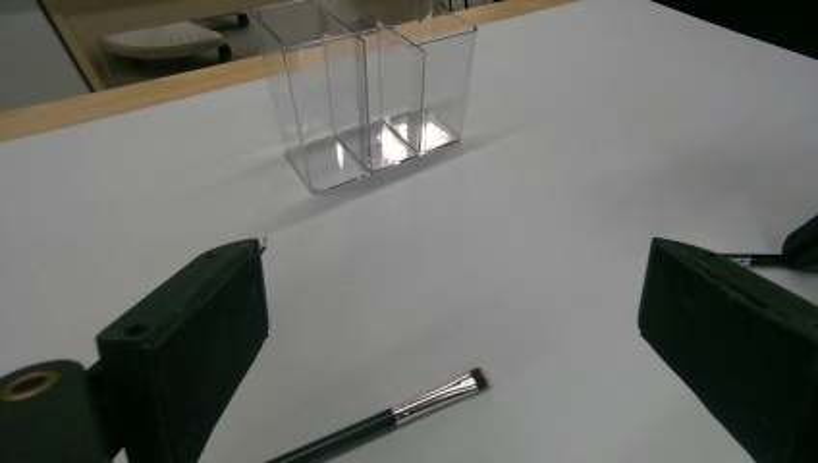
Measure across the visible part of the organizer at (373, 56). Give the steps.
Real size ≈ 13.1 cm
Edge pixels: (274, 103), (472, 58)
Size in pixels = √((472 - 274)² + (103 - 58)²) = 203 px
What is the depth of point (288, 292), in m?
0.229
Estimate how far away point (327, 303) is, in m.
0.224
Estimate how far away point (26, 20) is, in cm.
101.0
